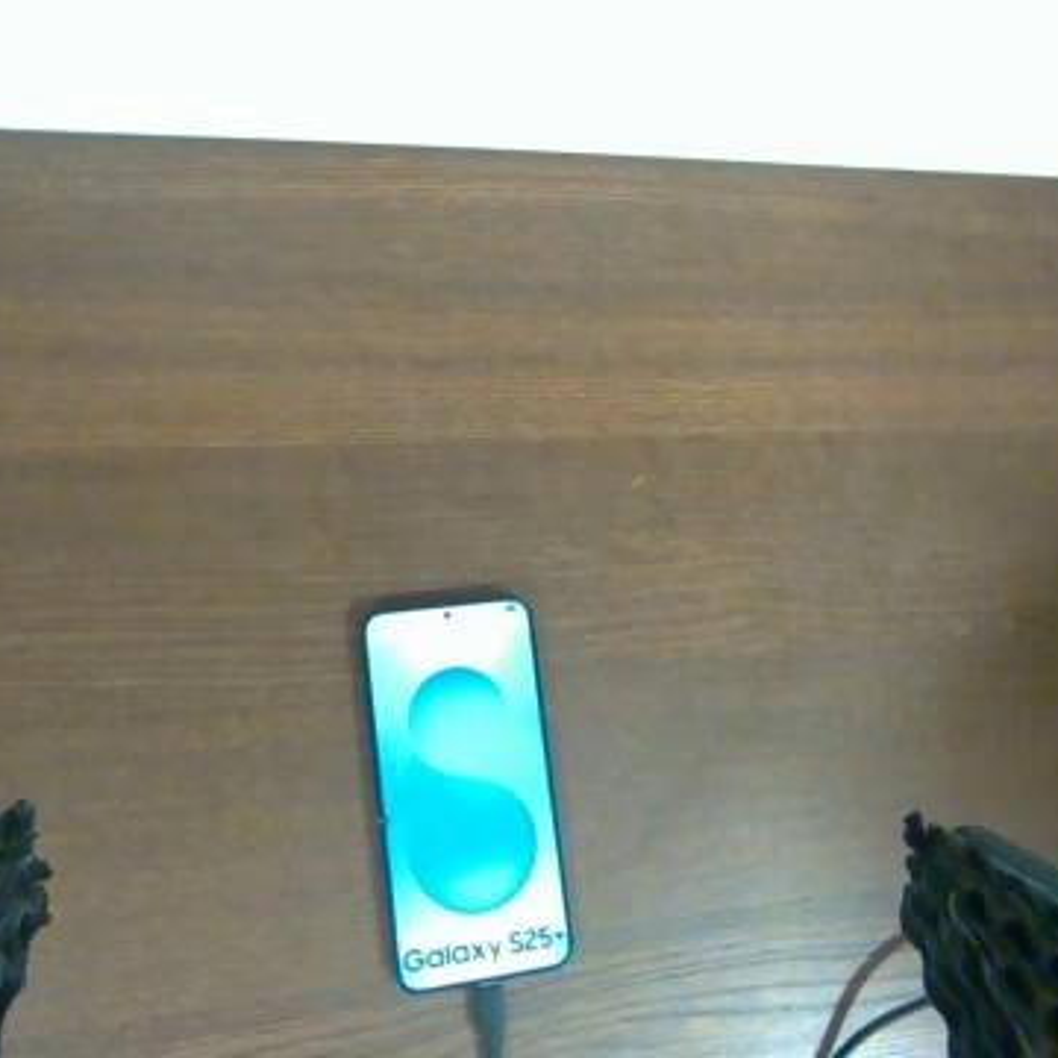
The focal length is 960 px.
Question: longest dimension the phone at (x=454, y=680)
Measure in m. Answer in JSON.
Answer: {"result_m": 0.158}

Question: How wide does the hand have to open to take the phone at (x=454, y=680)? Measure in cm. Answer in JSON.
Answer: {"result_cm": 7.3}

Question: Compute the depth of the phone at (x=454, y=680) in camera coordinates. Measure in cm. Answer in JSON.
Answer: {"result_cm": 41.3}

